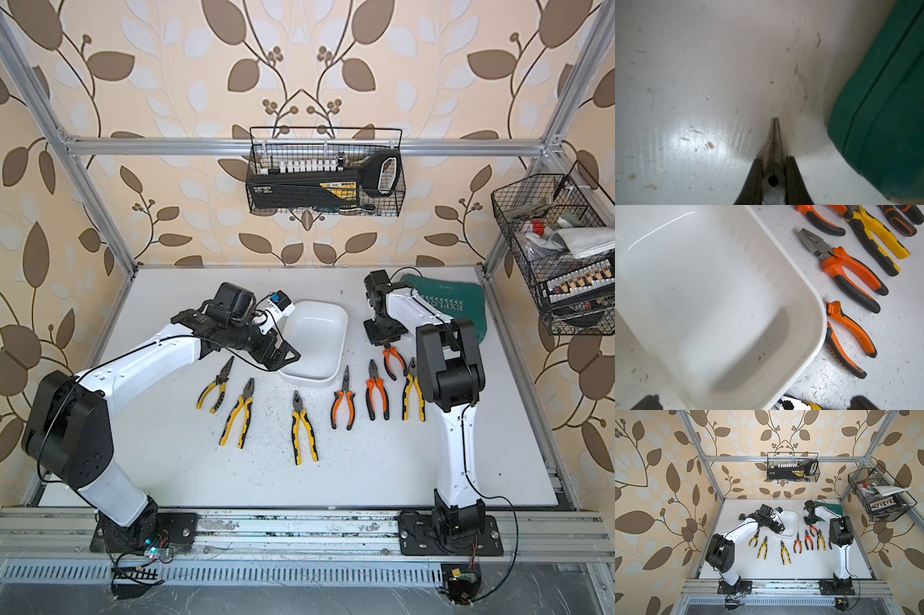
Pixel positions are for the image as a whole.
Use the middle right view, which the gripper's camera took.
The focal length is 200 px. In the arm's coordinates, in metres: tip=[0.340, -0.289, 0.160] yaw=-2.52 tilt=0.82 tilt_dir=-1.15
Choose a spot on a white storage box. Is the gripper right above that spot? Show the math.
White storage box: pixel (688, 272)
Going straight down, the gripper lands at: (729, 381)
Error right in the image ≈ -0.060 m
Error up in the image ≈ 0.123 m
Image right, in the arm's axes = (cos(yaw), sin(yaw)) = (cos(-2.52), sin(-2.52)) = (-0.813, -0.582)
Image up, in the arm's axes = (-sin(yaw), cos(yaw)) = (0.582, -0.813)
Move = error right · image right + error up · image up = -0.060 · (-0.813, -0.582) + 0.123 · (0.582, -0.813) = (0.120, -0.065) m
Goal = tip + move = (0.340, -0.289) + (0.120, -0.065) = (0.460, -0.354) m
Length of the move = √(0.120² + (-0.065)²) = 0.136 m
Lined up (within 0.02 m)? 0.136 ≥ 0.02, so no
